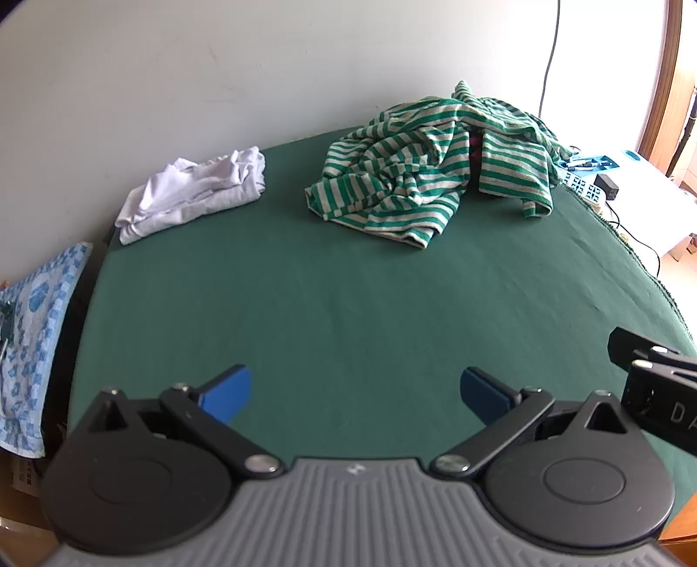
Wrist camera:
Please tell me the depth of the green-covered table located at (349, 297) as seen from the camera. Report lengths in centimetres. -> 33.8 cm
What's farther from the viewpoint: the spot at pixel (398, 83) or the spot at pixel (475, 290)? -> the spot at pixel (398, 83)
Estimate the real-world distance between the green-covered table located at (349, 297) and the folded white garment located at (196, 192). Report lengths in centimetres. -> 32.3 cm
Can you see whether the crumpled green-and-grey striped garment located at (436, 170) or the spot at pixel (259, 524) is farther from the camera? -> the crumpled green-and-grey striped garment located at (436, 170)
Could you estimate how far the folded white garment located at (196, 192) is from the camera in centimetres? -> 45.8 cm
Please tell me the depth of the spot at pixel (611, 282) as seen from the camera. Report lengths in centimetres. -> 30.8 cm
